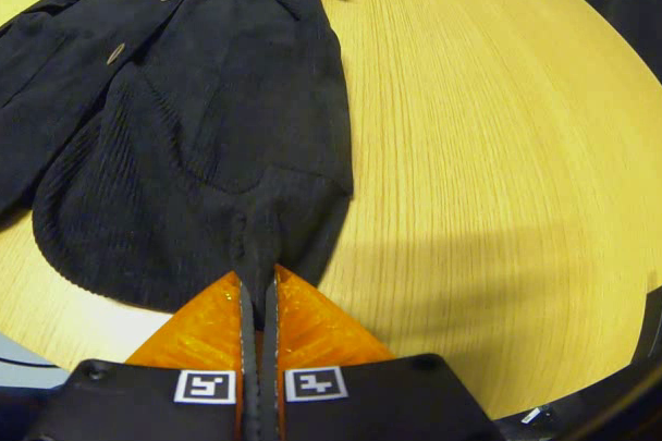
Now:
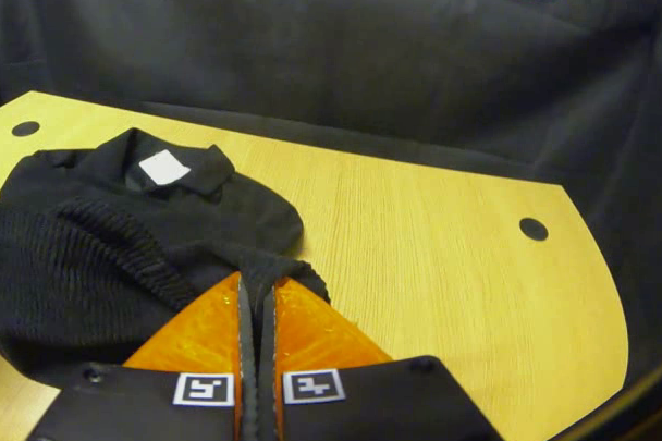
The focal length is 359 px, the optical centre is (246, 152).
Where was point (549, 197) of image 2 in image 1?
out of view
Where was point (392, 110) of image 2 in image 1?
out of view
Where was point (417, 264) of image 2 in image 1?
out of view
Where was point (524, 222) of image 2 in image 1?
out of view
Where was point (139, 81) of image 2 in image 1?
out of view
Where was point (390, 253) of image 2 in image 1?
out of view
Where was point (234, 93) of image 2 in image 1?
out of view
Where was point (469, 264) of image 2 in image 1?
out of view
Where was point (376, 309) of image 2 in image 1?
out of view
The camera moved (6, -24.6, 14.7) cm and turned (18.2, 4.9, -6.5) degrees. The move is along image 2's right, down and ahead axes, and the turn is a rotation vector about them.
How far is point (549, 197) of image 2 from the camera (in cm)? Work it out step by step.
In image 1: out of view, so can't triangulate
Depth: about 42.2 cm
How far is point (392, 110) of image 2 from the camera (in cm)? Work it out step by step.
In image 1: out of view, so can't triangulate
Depth: about 64.0 cm
